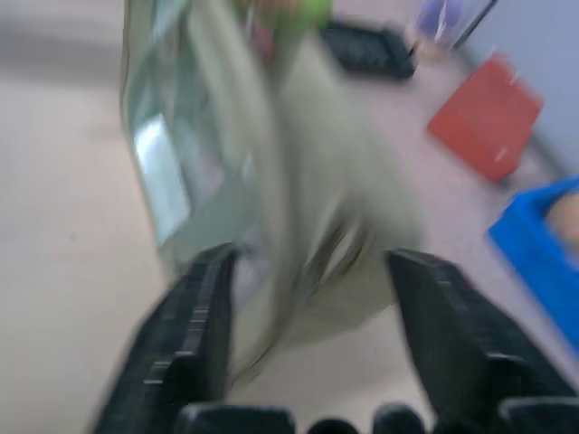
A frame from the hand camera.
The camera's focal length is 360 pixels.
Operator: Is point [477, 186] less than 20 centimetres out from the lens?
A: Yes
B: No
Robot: B: No
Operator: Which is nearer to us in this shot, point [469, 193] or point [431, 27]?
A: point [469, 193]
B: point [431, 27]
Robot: A: point [469, 193]
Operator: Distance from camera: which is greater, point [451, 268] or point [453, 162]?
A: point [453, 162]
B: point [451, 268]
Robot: A: point [453, 162]
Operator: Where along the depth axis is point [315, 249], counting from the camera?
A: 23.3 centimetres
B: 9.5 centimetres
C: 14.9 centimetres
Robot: B: 9.5 centimetres
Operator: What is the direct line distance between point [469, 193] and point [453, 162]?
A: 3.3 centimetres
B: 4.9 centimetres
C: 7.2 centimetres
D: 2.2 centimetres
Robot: B: 4.9 centimetres
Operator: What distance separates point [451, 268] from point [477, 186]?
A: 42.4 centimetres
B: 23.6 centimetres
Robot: A: 42.4 centimetres
